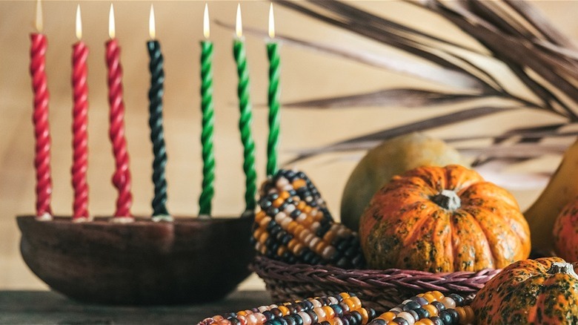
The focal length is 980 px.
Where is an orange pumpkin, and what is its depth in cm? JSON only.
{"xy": [442, 222], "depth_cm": 64.5}
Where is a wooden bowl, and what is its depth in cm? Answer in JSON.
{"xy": [138, 257], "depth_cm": 75.5}
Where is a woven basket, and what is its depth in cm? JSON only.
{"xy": [363, 283], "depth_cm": 63.7}
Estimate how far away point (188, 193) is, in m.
0.973
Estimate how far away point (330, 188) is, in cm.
101.0
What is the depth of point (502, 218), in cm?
65.7
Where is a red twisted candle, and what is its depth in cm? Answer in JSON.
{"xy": [118, 126], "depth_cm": 78.6}
